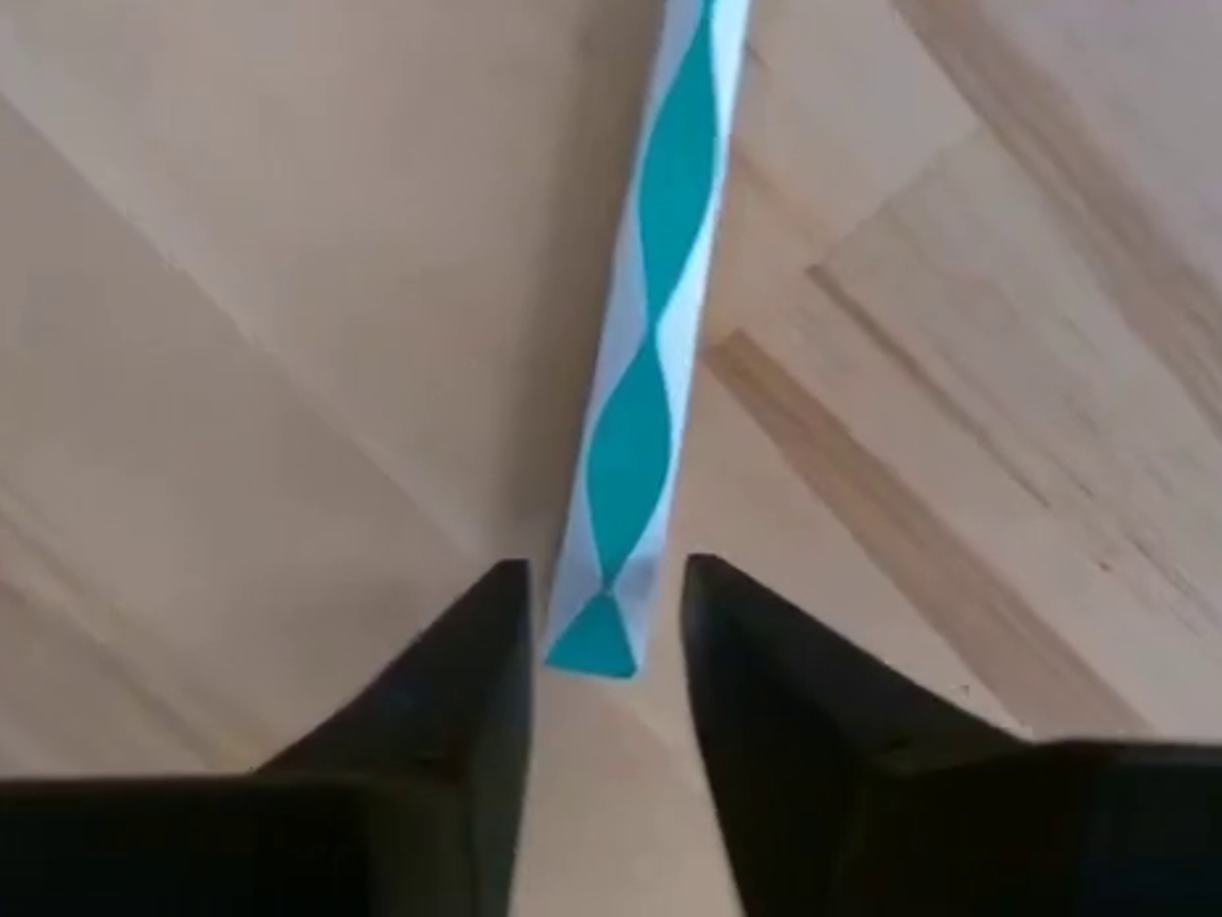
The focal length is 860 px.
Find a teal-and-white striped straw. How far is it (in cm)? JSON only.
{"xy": [662, 285], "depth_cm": 9.6}
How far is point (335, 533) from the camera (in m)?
0.129
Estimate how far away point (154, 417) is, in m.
0.126
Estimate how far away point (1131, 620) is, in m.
0.119
